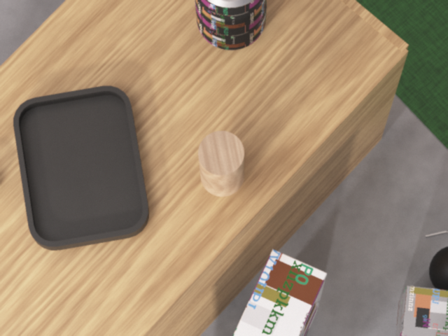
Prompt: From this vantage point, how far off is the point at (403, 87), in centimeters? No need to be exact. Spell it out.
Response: two hundred sixty-seven centimetres

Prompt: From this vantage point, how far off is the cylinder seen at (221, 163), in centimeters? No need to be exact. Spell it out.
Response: one hundred thirty-nine centimetres

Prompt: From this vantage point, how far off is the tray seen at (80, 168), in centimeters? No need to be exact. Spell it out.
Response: one hundred forty-six centimetres

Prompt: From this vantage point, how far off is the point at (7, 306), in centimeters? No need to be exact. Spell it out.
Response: one hundred forty-three centimetres

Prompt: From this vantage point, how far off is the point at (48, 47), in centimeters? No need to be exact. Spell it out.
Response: one hundred fifty centimetres

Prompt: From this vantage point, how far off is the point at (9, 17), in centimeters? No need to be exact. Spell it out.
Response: one hundred eighty-three centimetres

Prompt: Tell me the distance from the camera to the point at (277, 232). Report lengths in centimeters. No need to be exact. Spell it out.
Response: one hundred sixty-five centimetres

